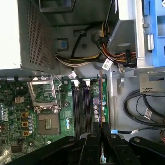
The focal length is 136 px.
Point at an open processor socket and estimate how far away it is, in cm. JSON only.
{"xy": [48, 124], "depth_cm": 26.5}
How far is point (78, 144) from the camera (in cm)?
10.6
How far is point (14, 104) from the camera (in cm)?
26.3
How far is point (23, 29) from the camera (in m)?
0.13
